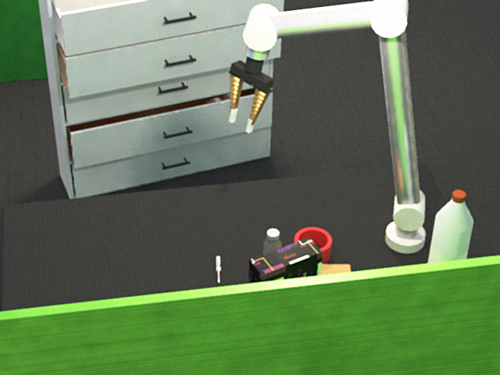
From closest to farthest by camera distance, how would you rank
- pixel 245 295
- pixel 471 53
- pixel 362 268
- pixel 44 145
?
pixel 245 295, pixel 362 268, pixel 44 145, pixel 471 53

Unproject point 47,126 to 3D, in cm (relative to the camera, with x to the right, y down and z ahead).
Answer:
(-81.8, -24.4, 421.9)

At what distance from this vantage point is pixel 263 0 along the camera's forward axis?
11.487 ft

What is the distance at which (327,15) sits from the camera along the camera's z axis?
7.737ft

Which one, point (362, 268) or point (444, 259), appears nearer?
point (444, 259)

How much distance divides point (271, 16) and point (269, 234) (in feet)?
1.735

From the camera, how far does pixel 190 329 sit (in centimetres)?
189.5

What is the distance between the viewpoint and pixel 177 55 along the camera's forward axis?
351.6cm

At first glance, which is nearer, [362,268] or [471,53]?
[362,268]

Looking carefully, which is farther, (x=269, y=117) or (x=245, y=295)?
(x=269, y=117)

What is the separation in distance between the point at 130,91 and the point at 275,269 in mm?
1468

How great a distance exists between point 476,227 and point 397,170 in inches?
51.27

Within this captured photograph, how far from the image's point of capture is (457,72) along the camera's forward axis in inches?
180.57

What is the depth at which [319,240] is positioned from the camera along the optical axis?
8.907ft

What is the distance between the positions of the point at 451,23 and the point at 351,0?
0.498 m

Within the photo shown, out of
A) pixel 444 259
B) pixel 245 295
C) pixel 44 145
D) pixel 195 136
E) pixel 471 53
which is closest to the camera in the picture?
pixel 245 295

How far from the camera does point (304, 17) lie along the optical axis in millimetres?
2379

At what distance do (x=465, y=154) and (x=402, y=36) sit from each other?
1.857 metres

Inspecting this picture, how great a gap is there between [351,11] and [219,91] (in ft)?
4.910

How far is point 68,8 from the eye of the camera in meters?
3.439

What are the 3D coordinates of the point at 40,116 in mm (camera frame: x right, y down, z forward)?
(-858, -292, 4277)

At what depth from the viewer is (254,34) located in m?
2.416

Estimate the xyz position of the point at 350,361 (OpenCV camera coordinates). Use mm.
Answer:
(195, 337, 2029)
